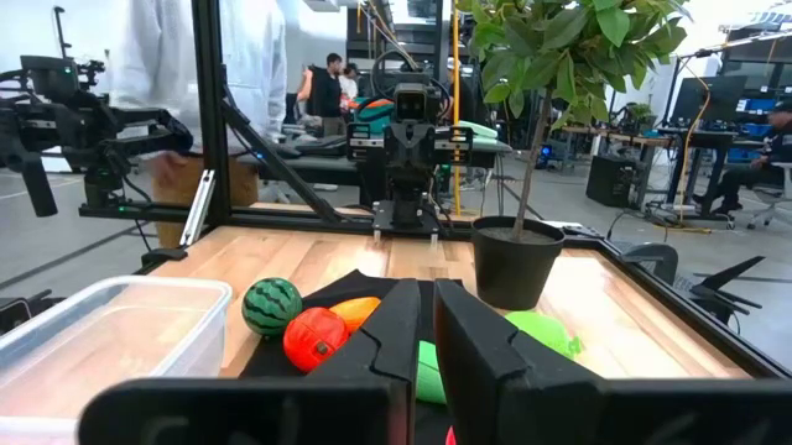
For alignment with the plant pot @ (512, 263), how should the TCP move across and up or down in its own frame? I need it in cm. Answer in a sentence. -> Go 13.6 centimeters to the right and 15.8 centimeters down.
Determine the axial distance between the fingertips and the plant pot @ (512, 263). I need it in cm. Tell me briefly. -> 34.4 centimeters.
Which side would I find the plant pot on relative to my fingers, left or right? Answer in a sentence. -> I'm going with right.
